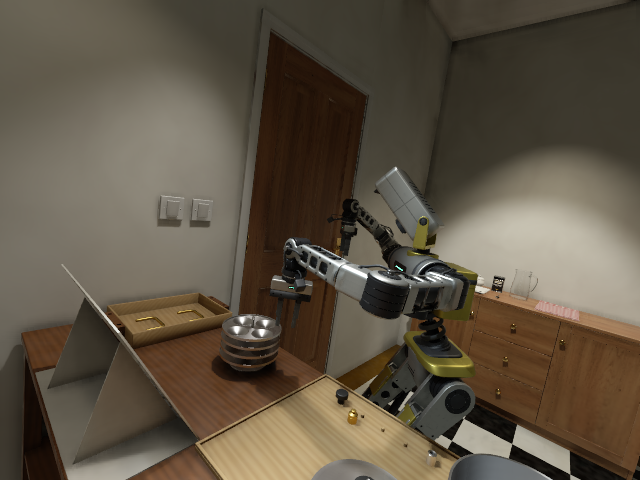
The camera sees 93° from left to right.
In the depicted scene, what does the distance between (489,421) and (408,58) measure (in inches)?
102.00

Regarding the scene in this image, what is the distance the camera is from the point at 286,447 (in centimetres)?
60.1

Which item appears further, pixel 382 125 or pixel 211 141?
pixel 382 125

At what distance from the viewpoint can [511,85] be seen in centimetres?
239.0

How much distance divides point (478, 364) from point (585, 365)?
598 mm

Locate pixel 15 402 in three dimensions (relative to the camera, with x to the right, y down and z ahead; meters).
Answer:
(-0.914, 0.488, 0.909)

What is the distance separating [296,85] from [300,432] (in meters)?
1.445

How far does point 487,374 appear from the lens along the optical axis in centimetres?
213.9

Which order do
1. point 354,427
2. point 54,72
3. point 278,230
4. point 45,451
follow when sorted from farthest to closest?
point 278,230, point 45,451, point 54,72, point 354,427

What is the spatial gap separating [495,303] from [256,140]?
1901 millimetres

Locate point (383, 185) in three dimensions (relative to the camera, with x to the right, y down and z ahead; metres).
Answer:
(0.218, -0.187, 1.038)

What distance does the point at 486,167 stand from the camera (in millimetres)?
2506

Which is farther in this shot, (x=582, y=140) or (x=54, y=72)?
(x=582, y=140)

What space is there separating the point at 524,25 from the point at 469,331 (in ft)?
7.789

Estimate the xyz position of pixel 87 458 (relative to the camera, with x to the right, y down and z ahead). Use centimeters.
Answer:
(-40.2, 37.8, 52.4)

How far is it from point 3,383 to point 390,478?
3.608 ft

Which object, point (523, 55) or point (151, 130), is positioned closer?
point (151, 130)

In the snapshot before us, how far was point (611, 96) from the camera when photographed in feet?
6.625

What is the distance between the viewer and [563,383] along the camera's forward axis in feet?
6.144

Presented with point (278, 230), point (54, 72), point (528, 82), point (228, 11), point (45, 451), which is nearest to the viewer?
point (54, 72)

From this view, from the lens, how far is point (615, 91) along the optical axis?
79.00 inches

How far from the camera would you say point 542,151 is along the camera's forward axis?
7.422ft

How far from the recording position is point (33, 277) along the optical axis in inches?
34.88
